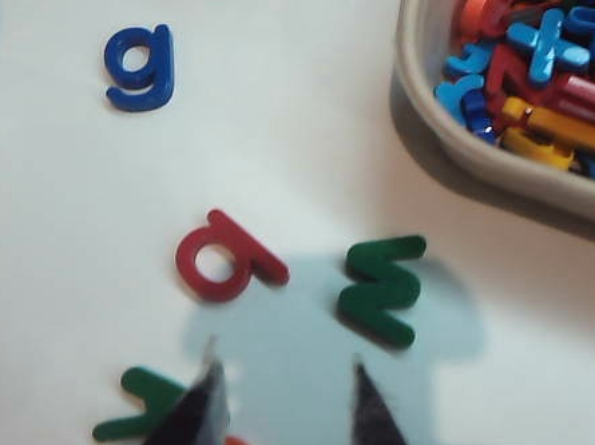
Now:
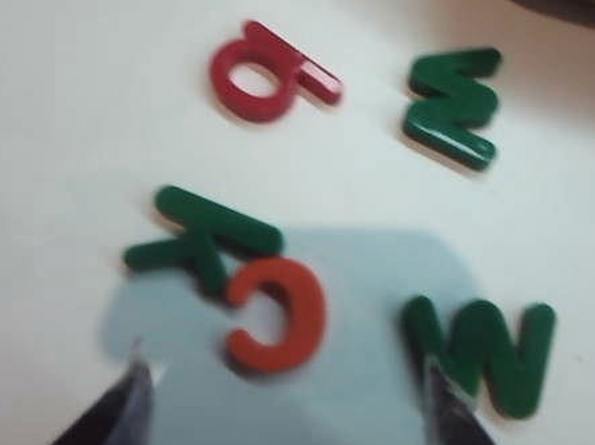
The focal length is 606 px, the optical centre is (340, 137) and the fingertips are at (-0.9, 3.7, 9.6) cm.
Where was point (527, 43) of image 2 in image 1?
[450, 223]
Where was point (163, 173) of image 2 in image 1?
[132, 352]
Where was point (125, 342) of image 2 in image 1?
out of view
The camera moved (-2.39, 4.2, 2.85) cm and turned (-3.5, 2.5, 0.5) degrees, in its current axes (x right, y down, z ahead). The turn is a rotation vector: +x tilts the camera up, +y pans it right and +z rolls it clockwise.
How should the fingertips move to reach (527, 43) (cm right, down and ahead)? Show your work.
Same point in image 1: (450, 223)
Lens distortion: small
Without the rotation = (450, 223) rotated by (3.5, -2.5, -0.5) degrees = (423, 184)
Shift in y = 184 - 43 = 141 px
Pixels from centre = 184 - 137 = 47 px
Depth = (focal length × move down - pixels from centre × move ahead) / shift = (606 × 4.2 - 47 × 2.85) / 141 = (2545.2 - 133.95) / 141 = 2411.25 / 141 = 17.1 cm
Right of the camera = (x - centre x) × depth / focal length = (527 - 340) × 17.1 / 606 = 5.3 cm
Down from the camera = (y - centre y) × depth / focal length = (43 - 137) × 17.1 / 606 = -2.7 cm
From the fingertips = (right, down, depth) - fingertips = (5.3, -2.7, 17.1) - (-0.9, 3.7, 9.6) = (6.2, -6.4, 7.5) cm
If I closed now, would that point be between the fingertips? no
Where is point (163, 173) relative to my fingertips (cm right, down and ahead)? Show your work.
Same point in image 1: (132, 352)
Lens distortion: small
Without the rotation = (132, 352) rotated by (3.5, -2.5, -0.5) degrees = (108, 316)
Shift in y = 316 - 173 = 143 px
Pixels from centre = 316 - 137 = 179 px
Depth = (focal length × move down - pixels from centre × move ahead) / shift = (606 × 4.2 - 179 × 2.85) / 143 = (2545.2 - 510.15) / 143 = 2035.05 / 143 = 14.2 cm
Right of the camera = (x - centre x) × depth / focal length = (163 - 340) × 14.2 / 606 = -4.1 cm
Down from the camera = (y - centre y) × depth / focal length = (173 - 137) × 14.2 / 606 = 0.8 cm
From the fingertips = (right, down, depth) - fingertips = (-4.1, 0.8, 14.2) - (-0.9, 3.7, 9.6) = (-3.2, -2.9, 4.6) cm
If I closed now, would that point be between the fingertips? no
